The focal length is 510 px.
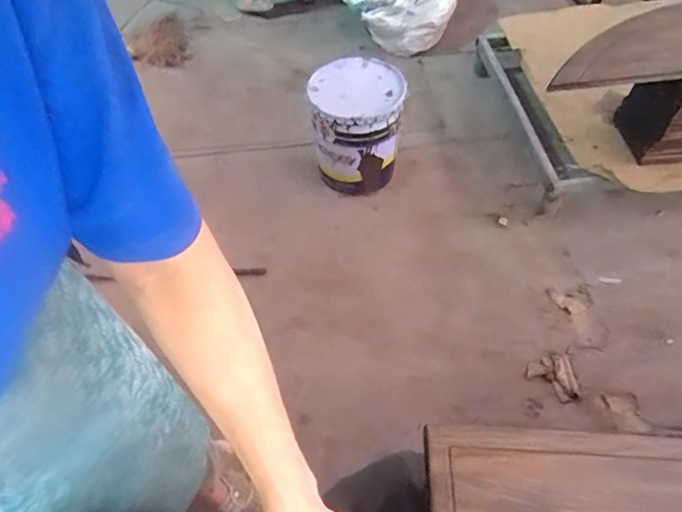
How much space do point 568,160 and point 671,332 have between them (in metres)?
0.607

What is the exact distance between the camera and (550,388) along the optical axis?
130.2cm

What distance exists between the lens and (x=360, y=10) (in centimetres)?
186.8

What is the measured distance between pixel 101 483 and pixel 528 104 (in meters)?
1.585

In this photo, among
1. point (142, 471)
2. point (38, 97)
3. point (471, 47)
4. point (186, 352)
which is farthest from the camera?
point (471, 47)

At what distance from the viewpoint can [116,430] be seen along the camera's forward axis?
55.8 cm

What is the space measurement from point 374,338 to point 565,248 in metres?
0.629

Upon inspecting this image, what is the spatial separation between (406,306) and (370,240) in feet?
0.803

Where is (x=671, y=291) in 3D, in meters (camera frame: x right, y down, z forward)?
(0.968, 0.103, 1.482)

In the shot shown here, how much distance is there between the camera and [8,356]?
0.946 ft

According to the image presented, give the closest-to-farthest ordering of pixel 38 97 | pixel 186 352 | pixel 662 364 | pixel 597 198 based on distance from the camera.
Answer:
pixel 38 97
pixel 186 352
pixel 662 364
pixel 597 198

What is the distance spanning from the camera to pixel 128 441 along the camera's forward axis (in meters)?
0.590

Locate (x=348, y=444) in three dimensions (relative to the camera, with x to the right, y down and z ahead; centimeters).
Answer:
(1.9, 45.6, 122.3)

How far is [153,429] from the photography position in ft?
2.136

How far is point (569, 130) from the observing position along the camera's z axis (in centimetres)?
162.4

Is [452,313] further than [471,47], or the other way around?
[471,47]

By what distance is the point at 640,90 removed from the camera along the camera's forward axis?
1.430m

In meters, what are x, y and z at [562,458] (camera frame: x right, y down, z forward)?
(0.246, 0.224, 0.561)

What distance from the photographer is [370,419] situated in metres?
1.262

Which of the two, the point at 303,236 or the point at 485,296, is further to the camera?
the point at 303,236

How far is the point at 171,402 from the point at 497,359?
3.023 ft

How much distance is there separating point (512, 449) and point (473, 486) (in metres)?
0.062
